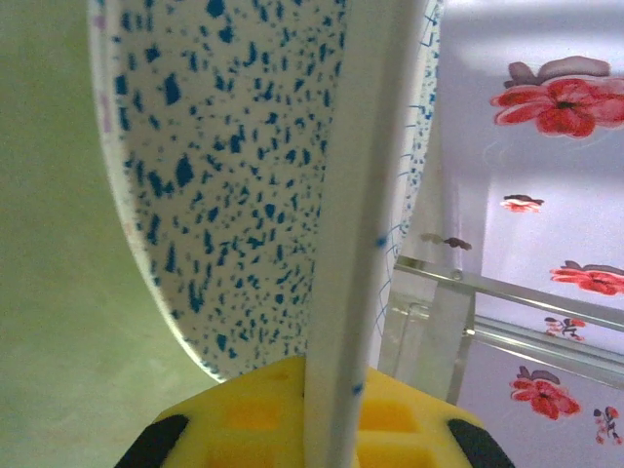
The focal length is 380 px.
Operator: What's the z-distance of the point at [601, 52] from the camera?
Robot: It's roughly 0.289 m from the lens.
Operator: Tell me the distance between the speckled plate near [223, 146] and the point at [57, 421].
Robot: Around 0.081 m, point to point.
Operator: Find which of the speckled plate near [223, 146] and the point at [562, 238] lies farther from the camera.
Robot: The point at [562, 238] is further.
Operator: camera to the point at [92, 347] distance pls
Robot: The depth is 0.096 m.
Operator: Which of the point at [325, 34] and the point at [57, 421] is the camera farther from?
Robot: The point at [325, 34], it's more distant.
